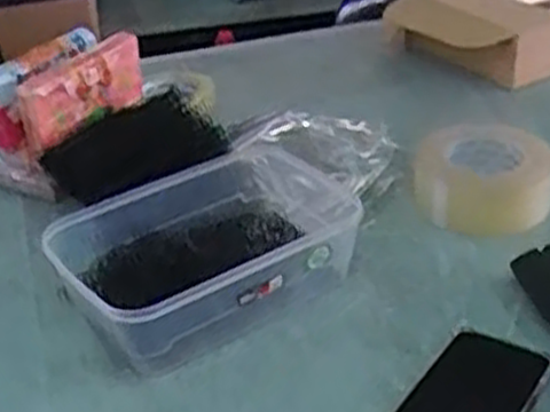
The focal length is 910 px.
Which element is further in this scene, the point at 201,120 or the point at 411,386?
the point at 201,120

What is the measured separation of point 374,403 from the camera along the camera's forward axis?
2.125 ft

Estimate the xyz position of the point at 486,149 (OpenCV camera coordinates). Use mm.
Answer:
(212, -57, 897)

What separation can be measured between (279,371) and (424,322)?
12.5 centimetres

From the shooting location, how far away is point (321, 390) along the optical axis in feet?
2.175

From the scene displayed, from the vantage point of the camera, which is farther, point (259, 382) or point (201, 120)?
point (201, 120)

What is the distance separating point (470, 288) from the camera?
0.772m

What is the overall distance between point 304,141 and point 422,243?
24.0 centimetres

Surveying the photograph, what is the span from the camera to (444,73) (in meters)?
1.173

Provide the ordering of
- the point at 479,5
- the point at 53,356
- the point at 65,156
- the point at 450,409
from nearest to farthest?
1. the point at 450,409
2. the point at 53,356
3. the point at 65,156
4. the point at 479,5

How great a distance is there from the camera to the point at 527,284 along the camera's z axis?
74.0 centimetres

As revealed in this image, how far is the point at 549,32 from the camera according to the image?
1197mm

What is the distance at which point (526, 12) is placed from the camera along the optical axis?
1231mm

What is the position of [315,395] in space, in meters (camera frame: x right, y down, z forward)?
(0.030, 0.137, 0.658)

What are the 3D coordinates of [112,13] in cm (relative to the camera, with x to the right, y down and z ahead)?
(-32.1, -38.3, 182.4)

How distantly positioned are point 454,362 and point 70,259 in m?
0.340

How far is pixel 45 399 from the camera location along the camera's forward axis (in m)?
0.681

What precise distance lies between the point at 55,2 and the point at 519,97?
0.905 meters

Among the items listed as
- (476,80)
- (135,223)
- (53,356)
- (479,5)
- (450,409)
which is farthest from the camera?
(479,5)

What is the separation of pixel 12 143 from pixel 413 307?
0.480 metres

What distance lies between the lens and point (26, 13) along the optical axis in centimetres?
166.6

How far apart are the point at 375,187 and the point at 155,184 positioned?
0.242 m

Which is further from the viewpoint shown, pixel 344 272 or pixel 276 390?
pixel 344 272
